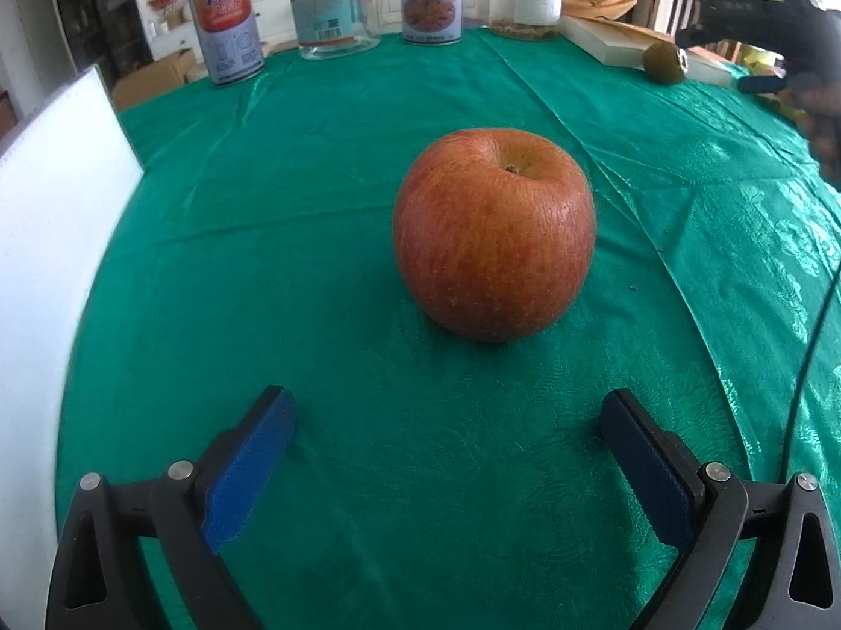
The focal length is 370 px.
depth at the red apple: 3.5 inches
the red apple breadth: 2.3 inches
